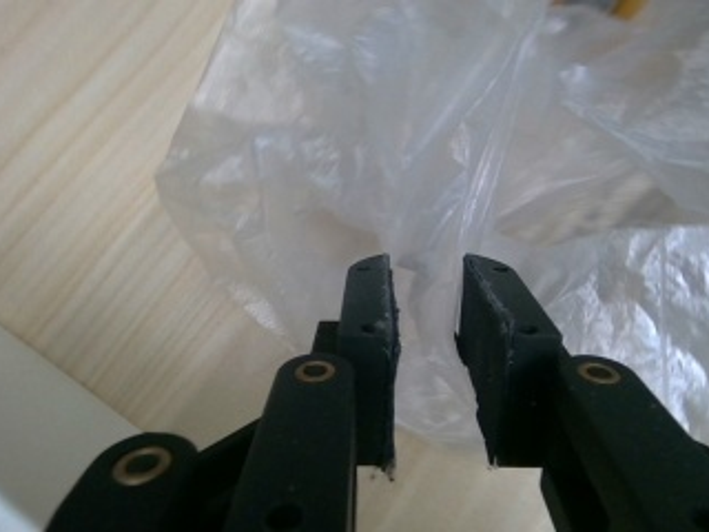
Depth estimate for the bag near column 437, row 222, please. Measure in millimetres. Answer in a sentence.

In this image, the depth of the bag near column 437, row 222 is roughly 158 mm.

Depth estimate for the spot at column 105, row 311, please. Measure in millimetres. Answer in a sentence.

In this image, the depth of the spot at column 105, row 311 is roughly 170 mm.

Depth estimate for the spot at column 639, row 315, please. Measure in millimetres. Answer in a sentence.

In this image, the depth of the spot at column 639, row 315 is roughly 139 mm.

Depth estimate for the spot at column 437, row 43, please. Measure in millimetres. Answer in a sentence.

In this image, the depth of the spot at column 437, row 43 is roughly 171 mm.

